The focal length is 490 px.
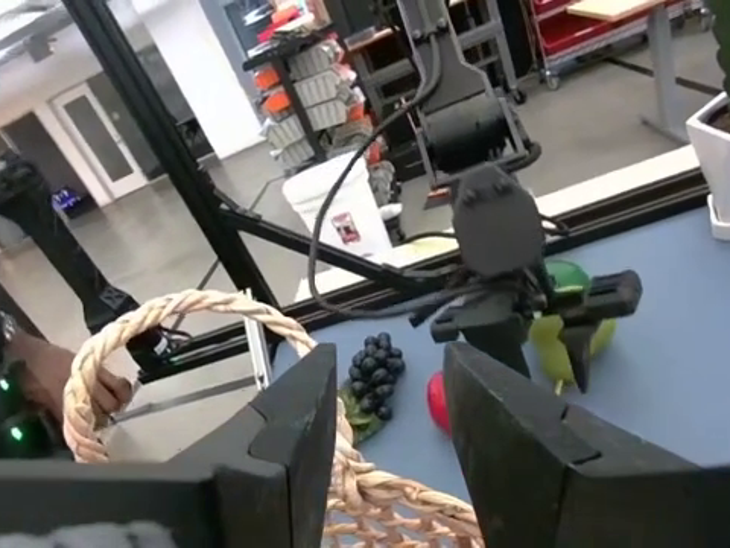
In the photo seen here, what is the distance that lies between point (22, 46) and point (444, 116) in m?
5.539

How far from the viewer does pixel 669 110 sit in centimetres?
278.9

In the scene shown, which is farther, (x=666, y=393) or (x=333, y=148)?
(x=333, y=148)

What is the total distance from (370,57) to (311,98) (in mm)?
1909

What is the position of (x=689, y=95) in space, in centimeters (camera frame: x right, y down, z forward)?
(194.3, -107.3, 303.1)

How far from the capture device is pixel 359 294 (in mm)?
782

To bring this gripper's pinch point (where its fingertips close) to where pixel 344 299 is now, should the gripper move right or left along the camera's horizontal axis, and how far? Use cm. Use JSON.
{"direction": "left", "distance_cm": 3.9}

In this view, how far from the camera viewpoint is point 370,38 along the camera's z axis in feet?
13.377

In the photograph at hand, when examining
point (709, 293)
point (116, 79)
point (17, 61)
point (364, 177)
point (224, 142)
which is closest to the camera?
point (709, 293)

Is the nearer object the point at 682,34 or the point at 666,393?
the point at 666,393

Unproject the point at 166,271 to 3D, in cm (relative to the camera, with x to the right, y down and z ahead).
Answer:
(-161.6, -1.8, 391.0)

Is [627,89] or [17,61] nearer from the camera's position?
[627,89]

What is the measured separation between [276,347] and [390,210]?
2.152 meters

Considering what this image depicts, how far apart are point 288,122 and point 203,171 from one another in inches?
82.84

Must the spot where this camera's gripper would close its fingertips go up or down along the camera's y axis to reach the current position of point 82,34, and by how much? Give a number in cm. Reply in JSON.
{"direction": "up", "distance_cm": 30.6}

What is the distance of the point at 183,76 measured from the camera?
5148mm

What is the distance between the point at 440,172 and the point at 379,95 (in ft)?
13.132

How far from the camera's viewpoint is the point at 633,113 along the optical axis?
10.312 feet

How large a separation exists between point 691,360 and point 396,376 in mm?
296

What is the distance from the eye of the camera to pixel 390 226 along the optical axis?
289.9 centimetres

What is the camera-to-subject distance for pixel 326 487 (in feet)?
0.284

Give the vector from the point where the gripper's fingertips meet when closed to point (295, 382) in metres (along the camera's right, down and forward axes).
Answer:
(-0.017, -0.001, -0.028)

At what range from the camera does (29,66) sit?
4.481 m

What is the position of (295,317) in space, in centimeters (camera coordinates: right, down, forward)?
(-11.5, 7.1, 80.4)

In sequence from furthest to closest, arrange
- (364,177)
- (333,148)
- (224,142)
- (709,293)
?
(224,142), (333,148), (364,177), (709,293)

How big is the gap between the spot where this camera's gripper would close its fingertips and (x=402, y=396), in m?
0.474

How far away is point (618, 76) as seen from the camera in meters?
3.812
